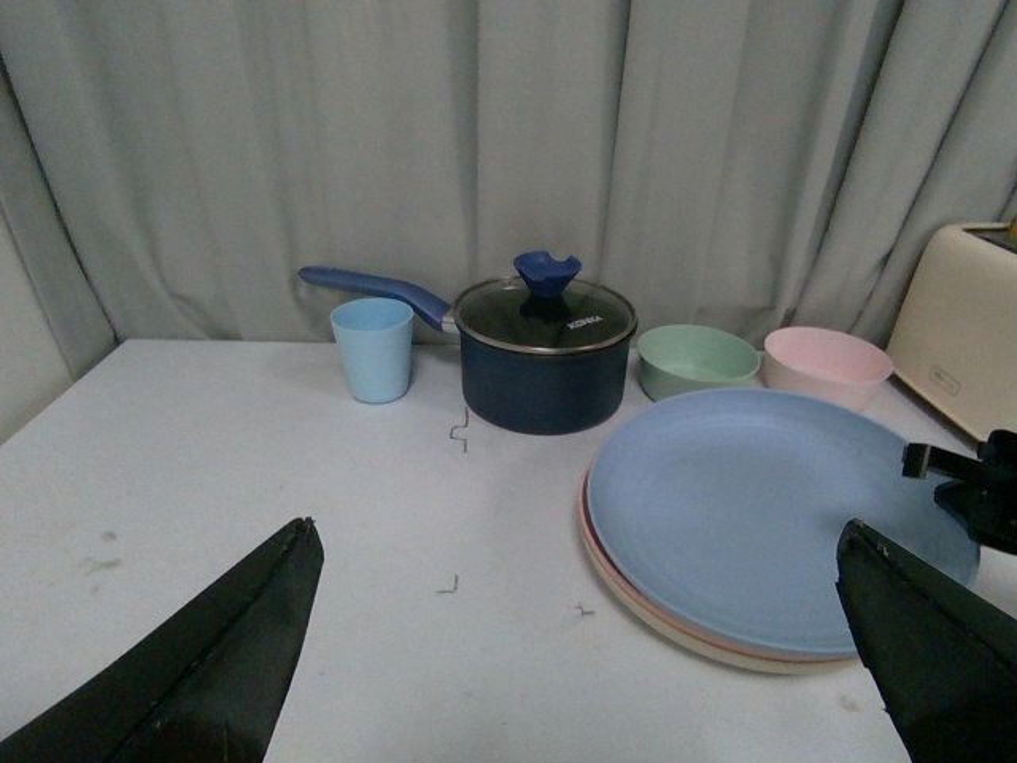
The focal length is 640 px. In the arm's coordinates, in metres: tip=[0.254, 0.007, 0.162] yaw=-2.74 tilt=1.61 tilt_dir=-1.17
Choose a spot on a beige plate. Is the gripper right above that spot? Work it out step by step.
Beige plate: at (701, 647)
Where the gripper would land: below the image
Error right in the image ≈ 0.110 m
Error up in the image ≈ 0.170 m
Image right, in the arm's axes = (cos(yaw), sin(yaw)) = (cos(-2.74), sin(-2.74)) = (-0.920, -0.391)
Image up, in the arm's axes = (-sin(yaw), cos(yaw)) = (0.391, -0.920)
Move = error right × image right + error up × image up = 0.110 × (-0.920, -0.391) + 0.170 × (0.391, -0.920) = (-0.035, -0.199) m
Goal = tip + move = (0.254, 0.007) + (-0.035, -0.199) = (0.219, -0.192) m
Distance to move = √((-0.035)² + (-0.199)²) = 0.202 m
Lined up (within 0.02 m)? 0.202 ≥ 0.02, so no
